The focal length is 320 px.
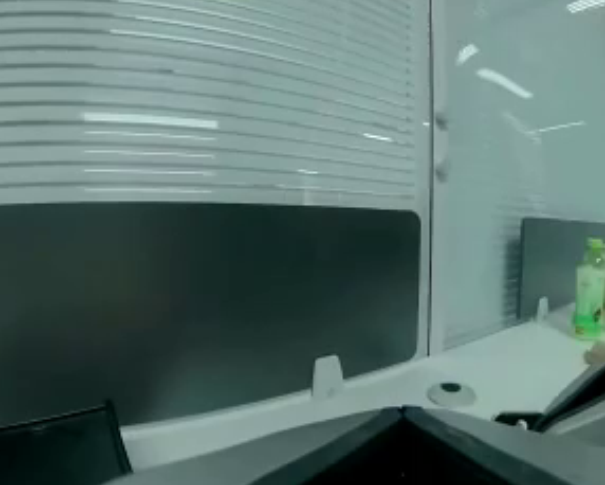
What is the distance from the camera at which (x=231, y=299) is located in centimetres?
36.6

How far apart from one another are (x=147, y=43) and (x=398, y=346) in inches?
20.86

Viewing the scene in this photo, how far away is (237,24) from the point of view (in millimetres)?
389

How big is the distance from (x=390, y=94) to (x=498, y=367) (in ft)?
1.594

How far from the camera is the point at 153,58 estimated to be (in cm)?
35.9

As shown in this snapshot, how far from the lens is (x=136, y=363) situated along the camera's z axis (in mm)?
332

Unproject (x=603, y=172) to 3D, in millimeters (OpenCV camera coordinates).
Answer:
(1084, -281, 824)

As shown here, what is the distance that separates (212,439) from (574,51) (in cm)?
136.5

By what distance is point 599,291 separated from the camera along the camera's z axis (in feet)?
1.460

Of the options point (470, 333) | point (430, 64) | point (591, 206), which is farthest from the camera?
point (591, 206)

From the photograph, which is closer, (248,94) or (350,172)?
(248,94)

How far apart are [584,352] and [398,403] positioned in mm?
389

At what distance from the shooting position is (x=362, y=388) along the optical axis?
0.422 metres

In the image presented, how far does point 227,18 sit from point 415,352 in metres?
0.571

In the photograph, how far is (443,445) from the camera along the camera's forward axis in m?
0.069

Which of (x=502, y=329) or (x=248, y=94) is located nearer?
(x=248, y=94)

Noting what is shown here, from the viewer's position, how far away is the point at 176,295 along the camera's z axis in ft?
1.133

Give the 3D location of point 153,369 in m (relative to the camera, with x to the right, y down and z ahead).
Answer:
(-0.167, 0.134, 0.339)

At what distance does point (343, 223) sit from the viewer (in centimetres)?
41.1

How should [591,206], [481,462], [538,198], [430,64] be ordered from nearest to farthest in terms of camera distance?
[481,462] → [430,64] → [538,198] → [591,206]

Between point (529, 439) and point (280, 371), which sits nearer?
point (529, 439)

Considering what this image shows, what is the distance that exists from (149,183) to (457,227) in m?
0.485

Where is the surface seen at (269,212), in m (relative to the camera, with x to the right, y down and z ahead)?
(-0.038, -0.034, 0.377)
